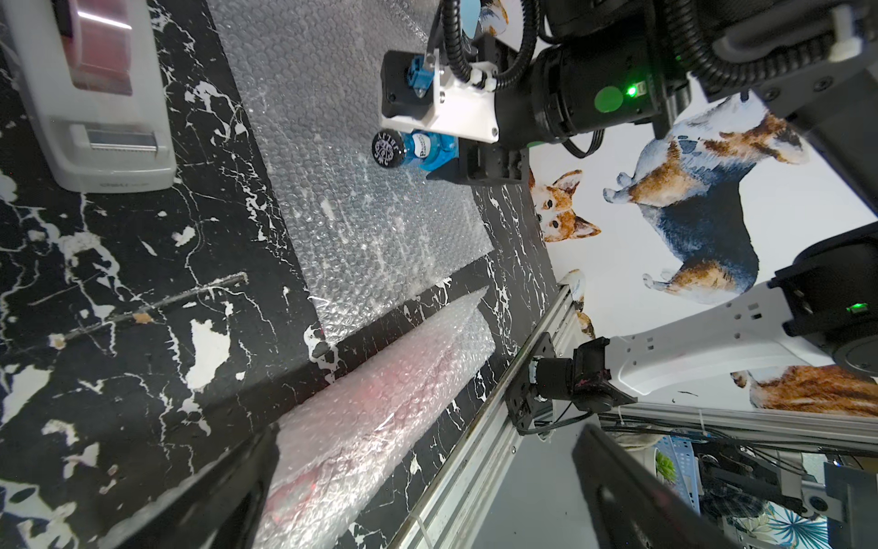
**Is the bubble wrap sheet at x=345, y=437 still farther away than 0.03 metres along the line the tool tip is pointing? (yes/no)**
yes

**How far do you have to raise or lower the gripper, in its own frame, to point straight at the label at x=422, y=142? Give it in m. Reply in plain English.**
The TCP, moving up or down in the gripper's own frame to center on the label at x=422, y=142, needs to go 0.061 metres up.

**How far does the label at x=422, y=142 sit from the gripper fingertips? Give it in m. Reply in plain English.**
0.209 metres away.

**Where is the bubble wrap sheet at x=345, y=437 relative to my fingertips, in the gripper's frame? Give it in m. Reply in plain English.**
Shift 0.054 metres left, 0.095 metres down and 0.070 metres forward.

